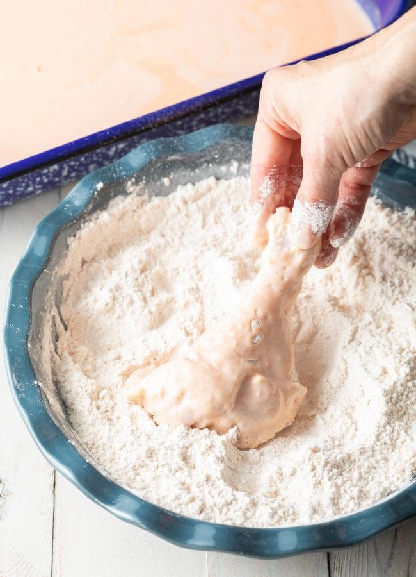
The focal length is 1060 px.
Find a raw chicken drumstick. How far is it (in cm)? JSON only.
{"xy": [237, 358], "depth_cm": 52.5}
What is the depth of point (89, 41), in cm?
72.3
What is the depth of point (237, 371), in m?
0.523
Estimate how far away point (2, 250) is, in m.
0.658
